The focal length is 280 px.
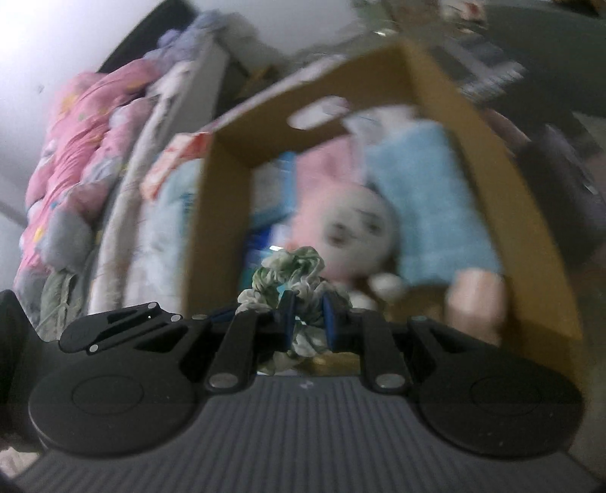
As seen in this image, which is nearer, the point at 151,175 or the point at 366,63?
the point at 366,63

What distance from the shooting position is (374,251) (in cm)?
26.3

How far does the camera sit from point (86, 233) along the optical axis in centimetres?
64.8

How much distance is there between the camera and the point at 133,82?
1197 millimetres

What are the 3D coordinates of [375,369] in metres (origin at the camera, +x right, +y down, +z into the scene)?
(0.015, 0.031, 0.062)

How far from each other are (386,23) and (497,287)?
5.498 feet

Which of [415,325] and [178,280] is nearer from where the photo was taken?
[415,325]

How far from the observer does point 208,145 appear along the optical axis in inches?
13.96

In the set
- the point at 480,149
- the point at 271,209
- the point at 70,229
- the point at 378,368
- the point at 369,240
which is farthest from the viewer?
the point at 70,229

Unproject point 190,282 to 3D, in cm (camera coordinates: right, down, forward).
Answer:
(-11.9, 4.1, 25.6)

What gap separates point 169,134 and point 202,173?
26.91 inches

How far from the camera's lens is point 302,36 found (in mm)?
1578

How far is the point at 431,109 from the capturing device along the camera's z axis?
0.28 metres

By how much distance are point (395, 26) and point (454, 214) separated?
5.315 feet

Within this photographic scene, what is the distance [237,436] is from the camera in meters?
0.04

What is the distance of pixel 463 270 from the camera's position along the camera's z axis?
213mm

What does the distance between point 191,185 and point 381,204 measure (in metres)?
0.26

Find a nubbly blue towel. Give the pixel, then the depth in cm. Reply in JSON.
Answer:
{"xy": [436, 205], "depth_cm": 23.8}
